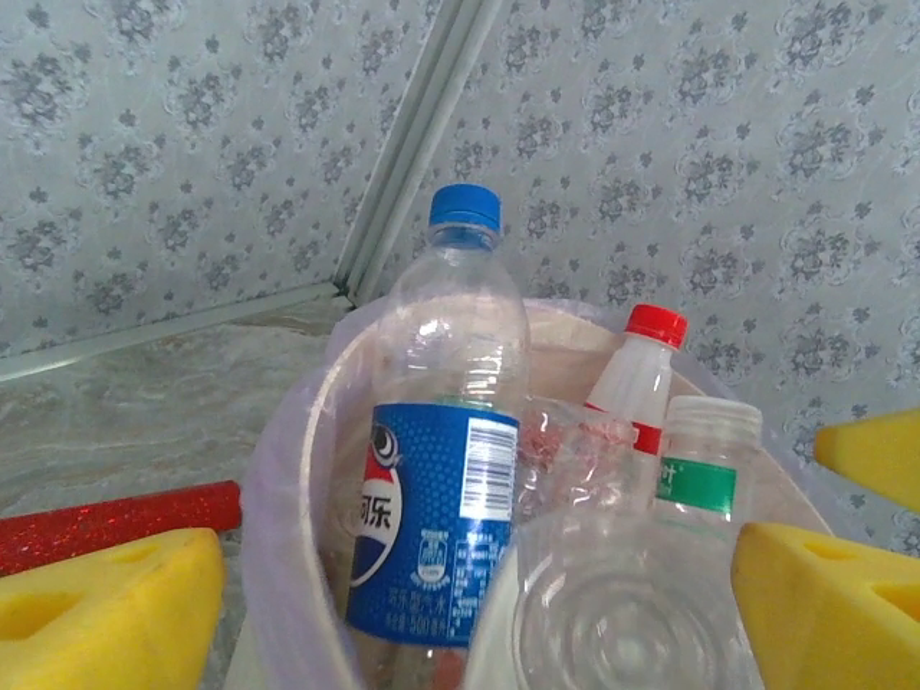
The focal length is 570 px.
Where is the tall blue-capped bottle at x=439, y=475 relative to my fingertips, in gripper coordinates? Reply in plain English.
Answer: In the tool frame, the offset from the fingertips to the tall blue-capped bottle at x=439, y=475 is 0.5 inches left, 1.9 inches down and 3.3 inches forward.
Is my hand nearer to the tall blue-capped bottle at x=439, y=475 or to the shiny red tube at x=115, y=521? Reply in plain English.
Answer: Looking at the tall blue-capped bottle at x=439, y=475 and the shiny red tube at x=115, y=521, the one closer to the robot's fingers is the tall blue-capped bottle.
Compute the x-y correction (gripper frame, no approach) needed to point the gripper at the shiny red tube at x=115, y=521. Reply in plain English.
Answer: To center the shiny red tube at x=115, y=521 on the tool axis, the gripper moves 9.6 inches left and 7.9 inches down.
